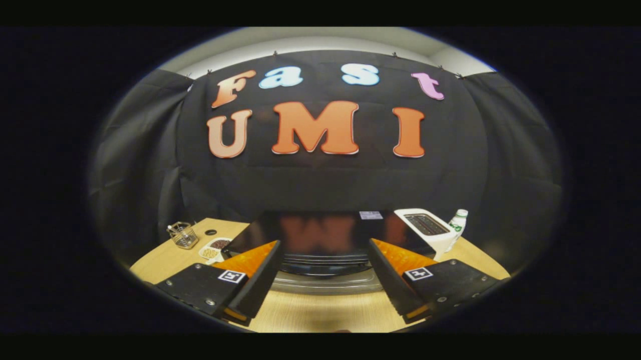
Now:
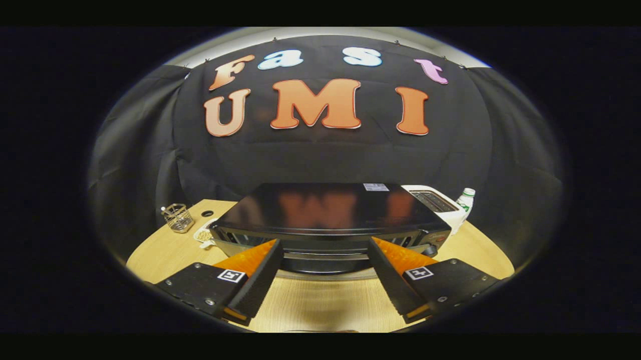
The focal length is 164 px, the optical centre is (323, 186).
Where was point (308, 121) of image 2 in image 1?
[308, 147]
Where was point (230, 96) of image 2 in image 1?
[232, 116]
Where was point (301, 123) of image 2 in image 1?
[301, 148]
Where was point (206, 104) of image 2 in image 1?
[209, 122]
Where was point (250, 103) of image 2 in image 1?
[251, 125]
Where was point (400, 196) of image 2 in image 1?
[394, 222]
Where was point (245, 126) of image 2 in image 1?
[247, 149]
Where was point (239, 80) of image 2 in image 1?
[241, 99]
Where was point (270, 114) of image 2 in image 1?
[271, 138]
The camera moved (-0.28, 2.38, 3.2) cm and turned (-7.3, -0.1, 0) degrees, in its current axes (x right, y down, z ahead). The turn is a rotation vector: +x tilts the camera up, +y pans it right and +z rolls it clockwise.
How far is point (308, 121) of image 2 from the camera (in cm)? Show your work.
In image 1: (308, 147)
Lens distortion: too large to triangulate
Depth ≈ 62.9 cm
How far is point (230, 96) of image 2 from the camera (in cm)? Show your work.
In image 1: (232, 116)
Lens distortion: too large to triangulate
Depth ≈ 57.1 cm
